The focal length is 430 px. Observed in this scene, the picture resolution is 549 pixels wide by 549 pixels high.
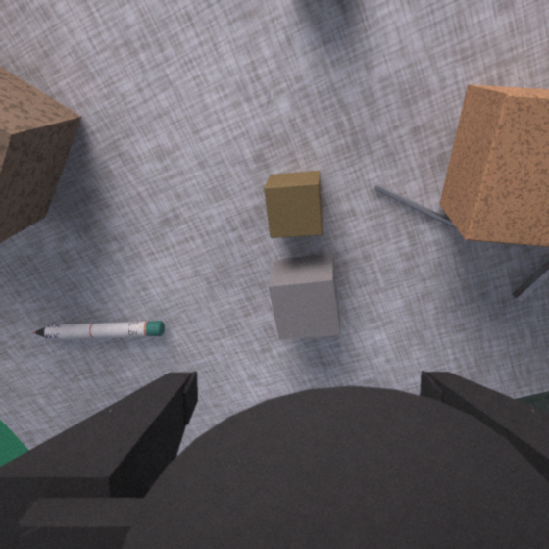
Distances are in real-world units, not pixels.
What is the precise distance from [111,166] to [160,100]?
0.157 ft

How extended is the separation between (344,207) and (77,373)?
22.9cm

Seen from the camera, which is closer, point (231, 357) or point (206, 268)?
point (206, 268)

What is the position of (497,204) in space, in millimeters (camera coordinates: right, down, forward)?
(92, -29, 176)

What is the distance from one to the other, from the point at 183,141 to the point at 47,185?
0.264 feet

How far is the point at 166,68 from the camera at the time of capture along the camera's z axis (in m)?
0.214

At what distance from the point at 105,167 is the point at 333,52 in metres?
0.137

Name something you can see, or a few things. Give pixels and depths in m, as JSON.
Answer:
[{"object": "pen", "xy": [102, 329], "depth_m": 0.284}, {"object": "cube", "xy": [305, 297], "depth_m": 0.226}, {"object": "block", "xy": [294, 204], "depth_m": 0.211}, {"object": "box", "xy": [500, 167], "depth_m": 0.169}]

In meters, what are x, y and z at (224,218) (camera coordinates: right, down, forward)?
(-0.029, -0.033, 0.247)

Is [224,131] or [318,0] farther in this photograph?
[224,131]

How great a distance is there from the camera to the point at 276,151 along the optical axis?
8.93 inches

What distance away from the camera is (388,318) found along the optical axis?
10.46 inches

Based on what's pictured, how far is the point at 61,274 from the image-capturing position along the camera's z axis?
10.95 inches

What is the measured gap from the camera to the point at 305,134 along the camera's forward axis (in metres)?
0.221

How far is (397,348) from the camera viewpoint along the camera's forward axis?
0.275 metres

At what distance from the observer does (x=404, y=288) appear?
0.255 meters

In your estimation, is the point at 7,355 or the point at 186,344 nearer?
the point at 186,344

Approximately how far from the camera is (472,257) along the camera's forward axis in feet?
0.792
